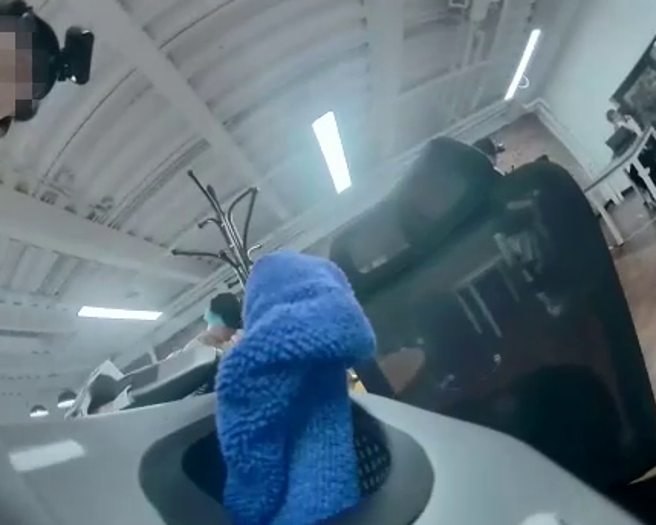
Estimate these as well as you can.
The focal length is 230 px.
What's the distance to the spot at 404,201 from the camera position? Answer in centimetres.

41.4 centimetres

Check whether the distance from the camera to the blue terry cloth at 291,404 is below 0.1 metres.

yes

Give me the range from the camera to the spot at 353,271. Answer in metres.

0.459 metres

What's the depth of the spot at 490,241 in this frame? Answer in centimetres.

31.4 centimetres

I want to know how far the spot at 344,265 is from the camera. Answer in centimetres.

46.9 centimetres

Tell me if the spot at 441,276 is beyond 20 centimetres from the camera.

yes

